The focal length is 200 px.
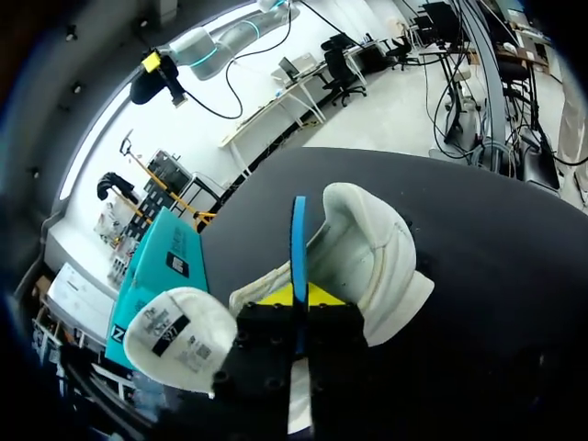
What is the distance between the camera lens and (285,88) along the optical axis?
8.437ft

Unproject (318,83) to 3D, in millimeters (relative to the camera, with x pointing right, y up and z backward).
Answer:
(356, 2360, -2836)

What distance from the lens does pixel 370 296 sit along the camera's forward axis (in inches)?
3.66

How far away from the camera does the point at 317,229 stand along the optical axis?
275 millimetres

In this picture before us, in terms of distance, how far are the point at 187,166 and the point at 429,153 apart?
2897mm

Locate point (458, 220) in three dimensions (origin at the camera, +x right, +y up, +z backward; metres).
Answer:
(0.169, -0.004, -0.152)

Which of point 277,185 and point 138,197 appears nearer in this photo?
point 277,185

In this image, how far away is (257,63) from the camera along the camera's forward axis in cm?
241.5

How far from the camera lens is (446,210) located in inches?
6.64

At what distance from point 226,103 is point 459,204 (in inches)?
122.88

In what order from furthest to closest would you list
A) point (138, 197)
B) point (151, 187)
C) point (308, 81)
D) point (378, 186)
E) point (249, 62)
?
point (308, 81)
point (249, 62)
point (151, 187)
point (138, 197)
point (378, 186)

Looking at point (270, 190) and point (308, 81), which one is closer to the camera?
point (270, 190)

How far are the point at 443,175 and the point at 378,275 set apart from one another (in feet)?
0.642

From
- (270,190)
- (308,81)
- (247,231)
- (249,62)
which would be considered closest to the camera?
(247,231)

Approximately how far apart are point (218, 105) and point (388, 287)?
313.0 cm

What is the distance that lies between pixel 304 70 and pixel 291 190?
139.09 inches

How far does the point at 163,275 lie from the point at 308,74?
128.56 inches

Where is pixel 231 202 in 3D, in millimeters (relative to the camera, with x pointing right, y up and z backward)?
(-205, 43, -575)

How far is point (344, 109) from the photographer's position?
8.489 feet

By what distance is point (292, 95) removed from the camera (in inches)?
103.04

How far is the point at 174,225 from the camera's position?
463mm

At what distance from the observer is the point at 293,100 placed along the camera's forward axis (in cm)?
287.7

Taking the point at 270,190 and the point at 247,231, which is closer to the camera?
the point at 247,231
